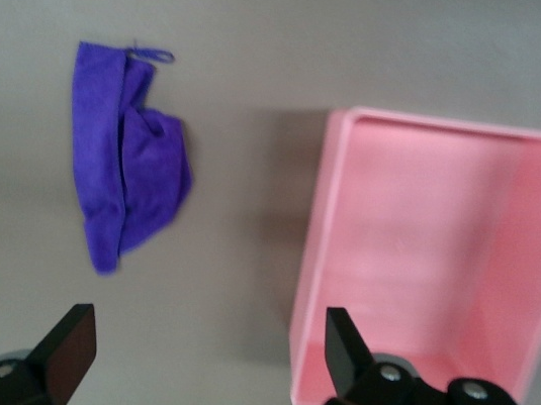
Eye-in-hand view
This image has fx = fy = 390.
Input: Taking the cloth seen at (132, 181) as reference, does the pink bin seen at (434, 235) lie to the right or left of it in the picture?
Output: Right.
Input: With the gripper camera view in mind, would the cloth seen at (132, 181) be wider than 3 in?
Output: Yes.
